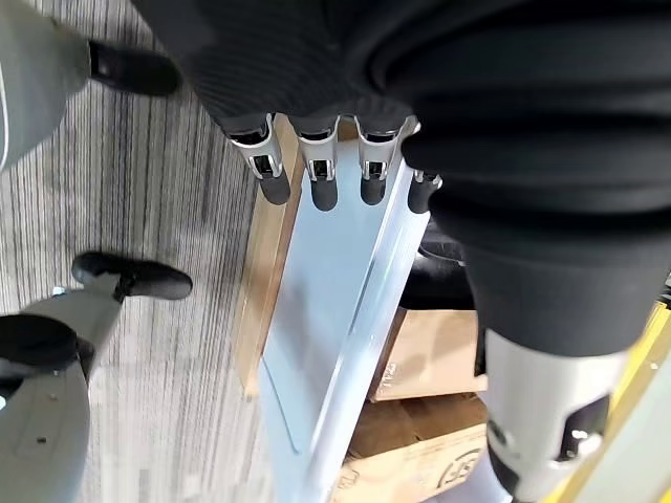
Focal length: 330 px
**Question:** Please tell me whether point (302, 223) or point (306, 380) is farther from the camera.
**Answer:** point (302, 223)

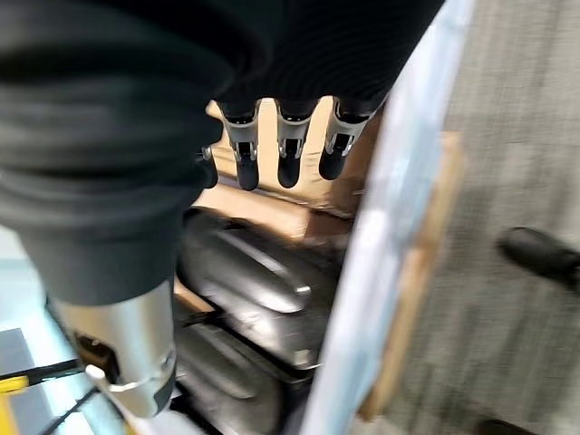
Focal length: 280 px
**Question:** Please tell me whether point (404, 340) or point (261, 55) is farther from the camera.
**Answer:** point (404, 340)

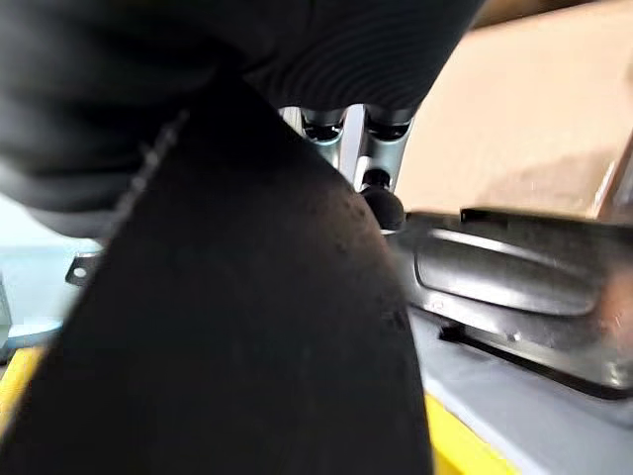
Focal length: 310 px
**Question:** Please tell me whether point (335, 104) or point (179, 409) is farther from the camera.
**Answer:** point (335, 104)

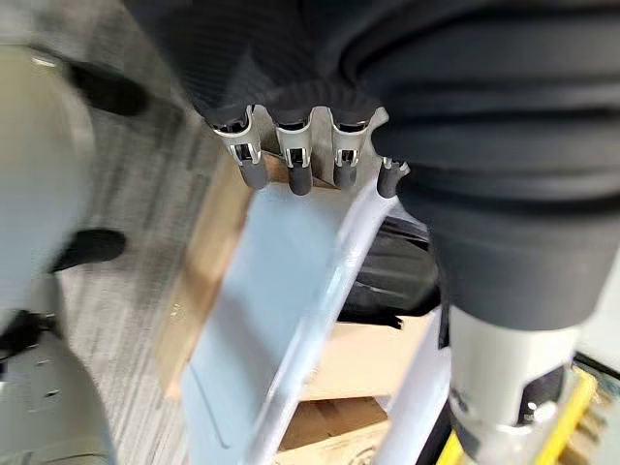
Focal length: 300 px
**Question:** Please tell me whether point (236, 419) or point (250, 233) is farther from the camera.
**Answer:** point (250, 233)

